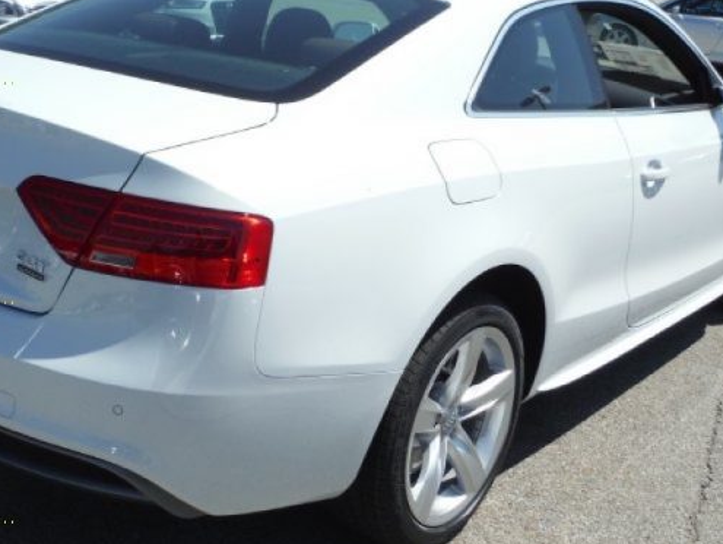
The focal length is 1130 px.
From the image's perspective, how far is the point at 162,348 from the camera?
2454 mm

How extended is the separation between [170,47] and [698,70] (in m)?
2.41

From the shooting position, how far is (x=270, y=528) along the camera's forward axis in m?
3.34

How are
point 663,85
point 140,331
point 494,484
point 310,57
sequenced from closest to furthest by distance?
point 140,331 < point 310,57 < point 494,484 < point 663,85

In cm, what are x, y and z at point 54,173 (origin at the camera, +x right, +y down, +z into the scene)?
(-70, -23, 254)

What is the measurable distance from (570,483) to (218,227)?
190 cm

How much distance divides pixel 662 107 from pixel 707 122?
0.31 m

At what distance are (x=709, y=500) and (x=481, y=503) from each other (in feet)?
2.67

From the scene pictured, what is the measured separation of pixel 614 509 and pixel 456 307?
1046 mm

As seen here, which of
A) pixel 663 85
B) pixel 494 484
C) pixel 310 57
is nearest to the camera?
pixel 310 57

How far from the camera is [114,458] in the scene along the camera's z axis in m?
2.50

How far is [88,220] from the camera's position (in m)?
2.49

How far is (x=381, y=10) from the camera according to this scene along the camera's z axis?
3.40 meters

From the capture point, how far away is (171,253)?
2447mm

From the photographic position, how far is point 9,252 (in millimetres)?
2609

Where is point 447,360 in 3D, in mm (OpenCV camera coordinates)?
(239, 246, 3184)

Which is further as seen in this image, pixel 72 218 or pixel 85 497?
pixel 85 497

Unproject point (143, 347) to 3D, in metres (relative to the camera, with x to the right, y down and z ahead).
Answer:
(-0.48, 0.17, 2.46)

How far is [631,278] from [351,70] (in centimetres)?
153

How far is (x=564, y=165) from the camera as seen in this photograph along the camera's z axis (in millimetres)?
3504

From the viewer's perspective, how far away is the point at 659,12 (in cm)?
449

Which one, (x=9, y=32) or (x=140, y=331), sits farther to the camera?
(x=9, y=32)

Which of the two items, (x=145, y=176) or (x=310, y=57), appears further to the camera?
(x=310, y=57)
